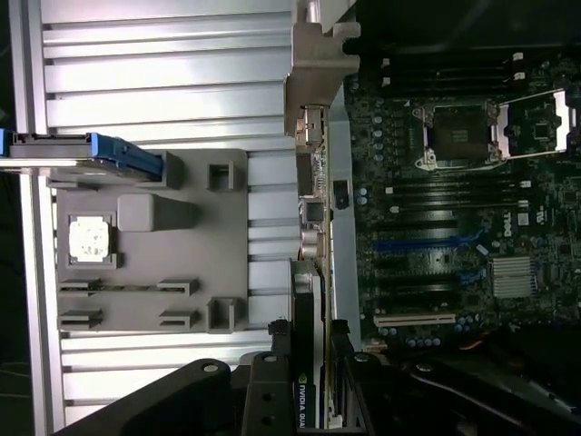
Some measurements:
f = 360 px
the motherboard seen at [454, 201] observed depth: 0.39 m
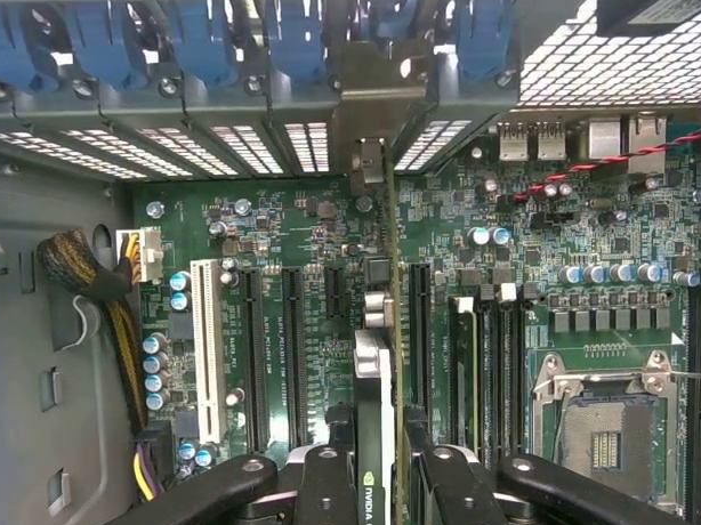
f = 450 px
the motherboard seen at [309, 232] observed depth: 0.22 m
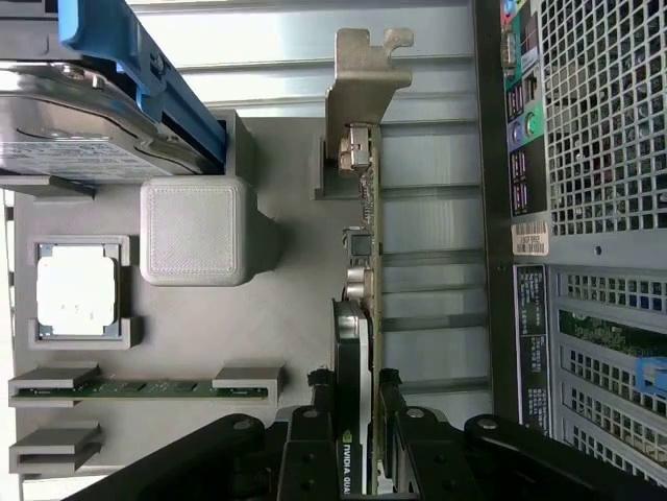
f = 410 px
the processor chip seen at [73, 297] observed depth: 0.23 m
